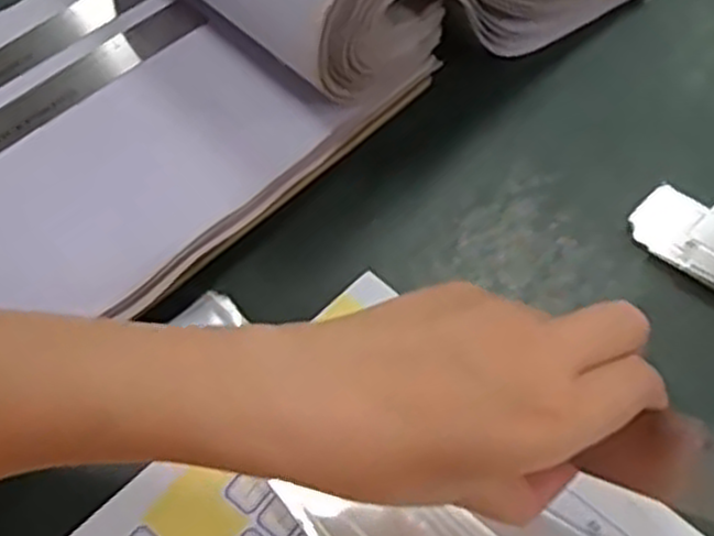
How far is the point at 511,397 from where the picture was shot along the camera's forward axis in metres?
0.27

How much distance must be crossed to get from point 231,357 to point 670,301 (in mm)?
314

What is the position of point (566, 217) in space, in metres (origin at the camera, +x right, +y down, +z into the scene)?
(0.122, -0.030, 0.510)

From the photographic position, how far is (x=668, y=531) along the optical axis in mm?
437

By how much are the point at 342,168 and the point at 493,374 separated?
29.4 centimetres

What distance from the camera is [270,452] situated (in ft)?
0.89

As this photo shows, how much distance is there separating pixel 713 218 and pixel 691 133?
60 millimetres

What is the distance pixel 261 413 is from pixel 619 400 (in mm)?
116

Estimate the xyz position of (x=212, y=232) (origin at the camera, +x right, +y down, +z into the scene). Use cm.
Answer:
(-8.4, -2.0, 48.1)

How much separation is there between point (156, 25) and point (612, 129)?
1.010 feet

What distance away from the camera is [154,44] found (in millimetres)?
557

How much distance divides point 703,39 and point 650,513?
1.057 feet

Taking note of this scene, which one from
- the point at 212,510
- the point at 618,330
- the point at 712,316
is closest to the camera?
the point at 618,330

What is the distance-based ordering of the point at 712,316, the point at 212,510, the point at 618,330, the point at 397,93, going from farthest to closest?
1. the point at 397,93
2. the point at 712,316
3. the point at 212,510
4. the point at 618,330

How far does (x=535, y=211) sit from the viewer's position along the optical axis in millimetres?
509

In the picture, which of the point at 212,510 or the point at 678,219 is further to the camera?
the point at 678,219

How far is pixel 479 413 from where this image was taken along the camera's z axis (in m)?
0.27

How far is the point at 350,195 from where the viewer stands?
1.715 feet

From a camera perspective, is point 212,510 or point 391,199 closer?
point 212,510

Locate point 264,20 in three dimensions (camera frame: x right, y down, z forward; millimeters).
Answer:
(-65, -175, 586)

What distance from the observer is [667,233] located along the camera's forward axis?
1.682 ft

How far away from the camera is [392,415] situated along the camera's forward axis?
264mm

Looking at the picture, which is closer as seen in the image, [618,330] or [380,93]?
[618,330]
